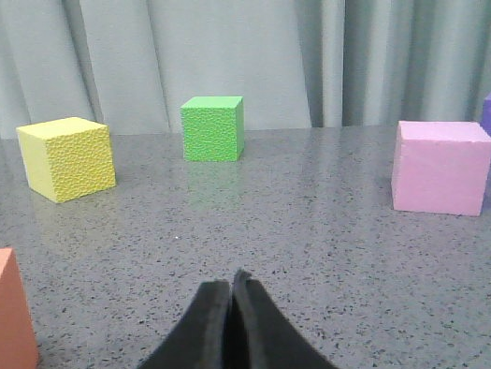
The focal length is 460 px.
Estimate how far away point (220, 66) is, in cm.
60.5
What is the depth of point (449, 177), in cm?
35.0
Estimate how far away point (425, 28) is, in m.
0.616
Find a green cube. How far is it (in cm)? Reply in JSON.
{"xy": [213, 119], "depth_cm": 48.9}
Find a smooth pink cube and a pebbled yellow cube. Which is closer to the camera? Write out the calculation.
Smooth pink cube: pixel (441, 159), depth: about 34.7 cm
Pebbled yellow cube: pixel (65, 152), depth: about 40.3 cm
Depths: 34.7 < 40.3
Closer: smooth pink cube
